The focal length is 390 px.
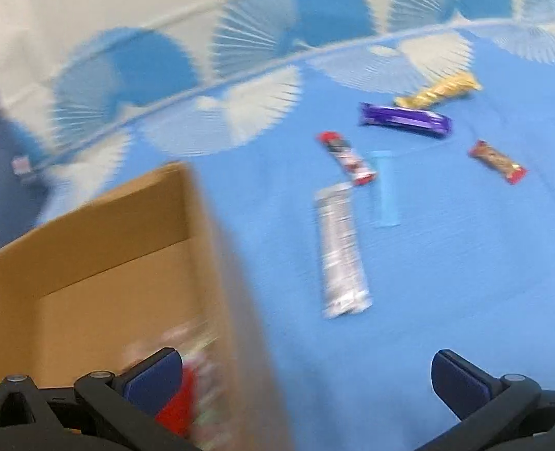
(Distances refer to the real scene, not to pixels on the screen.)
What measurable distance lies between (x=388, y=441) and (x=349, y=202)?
255 mm

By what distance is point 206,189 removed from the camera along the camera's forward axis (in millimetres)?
501

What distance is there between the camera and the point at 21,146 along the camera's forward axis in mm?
544

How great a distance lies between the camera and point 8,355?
33.2cm

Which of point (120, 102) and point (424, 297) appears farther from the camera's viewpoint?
point (120, 102)

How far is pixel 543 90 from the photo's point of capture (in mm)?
447

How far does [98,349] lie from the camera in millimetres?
369

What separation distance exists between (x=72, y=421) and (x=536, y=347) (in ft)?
1.169

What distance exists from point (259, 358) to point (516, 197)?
324mm

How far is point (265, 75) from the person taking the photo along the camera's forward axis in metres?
0.595

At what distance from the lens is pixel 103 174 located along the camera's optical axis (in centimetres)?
58.3

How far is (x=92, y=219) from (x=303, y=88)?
0.363 m

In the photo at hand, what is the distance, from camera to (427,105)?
1.532 ft

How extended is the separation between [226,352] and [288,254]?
190 millimetres

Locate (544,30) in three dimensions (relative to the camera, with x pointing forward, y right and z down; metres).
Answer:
(0.520, 0.485, -0.382)

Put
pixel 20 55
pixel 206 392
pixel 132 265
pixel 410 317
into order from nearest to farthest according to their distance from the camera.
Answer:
pixel 206 392 < pixel 410 317 < pixel 132 265 < pixel 20 55

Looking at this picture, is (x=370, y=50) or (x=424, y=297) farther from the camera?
(x=370, y=50)

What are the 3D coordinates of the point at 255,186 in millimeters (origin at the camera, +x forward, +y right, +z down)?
(477, -28, -49)

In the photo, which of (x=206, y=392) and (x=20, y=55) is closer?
(x=206, y=392)

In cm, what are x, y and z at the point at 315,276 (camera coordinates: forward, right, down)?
(38.5, 3.8, 5.1)

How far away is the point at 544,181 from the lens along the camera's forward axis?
0.369m

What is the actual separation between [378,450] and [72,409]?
273mm

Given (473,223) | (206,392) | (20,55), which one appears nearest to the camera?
(206,392)
